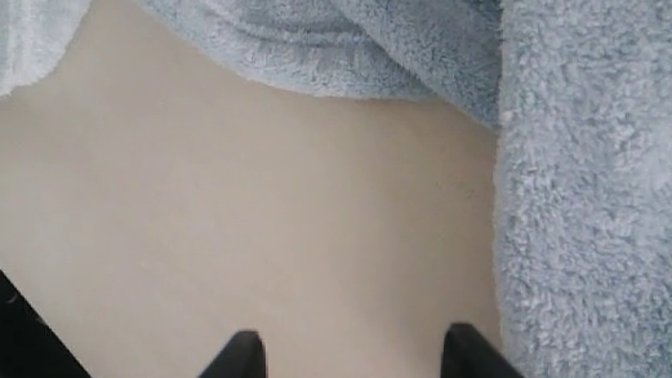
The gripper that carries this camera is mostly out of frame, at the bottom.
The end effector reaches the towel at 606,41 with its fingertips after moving 6.5 centimeters to the right, 5.4 centimeters up and 6.1 centimeters forward.
